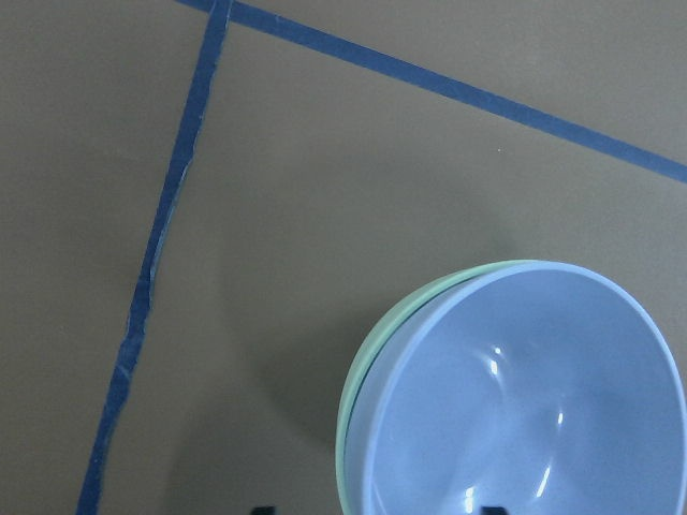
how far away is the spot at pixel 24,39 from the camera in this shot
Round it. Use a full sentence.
The spot at pixel 24,39 sits 22cm from the camera.
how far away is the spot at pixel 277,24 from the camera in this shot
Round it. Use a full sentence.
The spot at pixel 277,24 sits 24cm from the camera.
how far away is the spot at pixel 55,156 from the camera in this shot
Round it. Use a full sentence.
The spot at pixel 55,156 sits 23cm from the camera.
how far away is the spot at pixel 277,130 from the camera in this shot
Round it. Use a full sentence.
The spot at pixel 277,130 sits 24cm from the camera.
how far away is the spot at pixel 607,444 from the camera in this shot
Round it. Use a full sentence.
The spot at pixel 607,444 sits 24cm from the camera.
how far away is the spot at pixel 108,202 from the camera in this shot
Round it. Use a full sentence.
The spot at pixel 108,202 sits 23cm from the camera.
